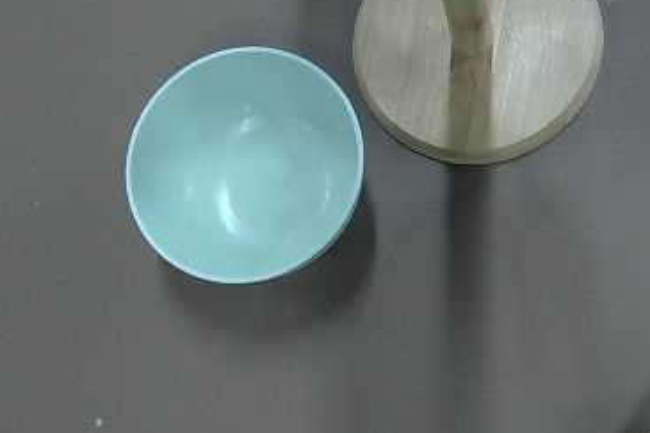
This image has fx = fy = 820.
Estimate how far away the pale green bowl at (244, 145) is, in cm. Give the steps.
Real size ≈ 13.2 cm
Opposite edges: (127, 164), (362, 164)
Apparent size = 362 - 127 = 235 px
Depth = focal length · real size / apparent size = 820 · 13.2 / 235 = 46.1 cm
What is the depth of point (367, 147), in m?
0.504
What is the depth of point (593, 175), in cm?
48.3
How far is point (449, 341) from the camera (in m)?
0.479
